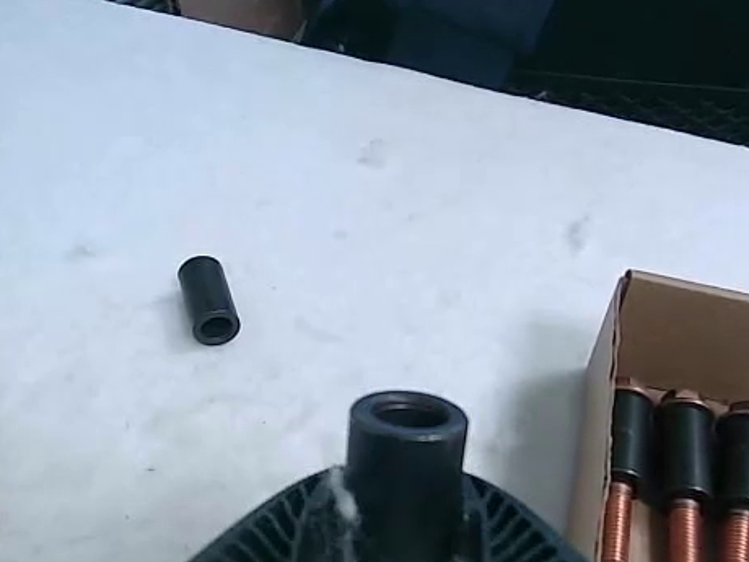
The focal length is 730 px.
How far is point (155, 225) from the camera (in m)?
0.322
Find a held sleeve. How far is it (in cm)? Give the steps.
Pixel: (407, 443)
Opposite edges: (337, 513), (464, 514)
Apparent size = sqrt((464 - 337)^2 + (514 - 513)^2) = 127 px
True size ≈ 2.2 cm
Distance from the camera = focal length * true size / apparent size = 730 * 2.2 / 127 = 12.6 cm
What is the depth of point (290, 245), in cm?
32.2
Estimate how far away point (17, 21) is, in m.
0.427
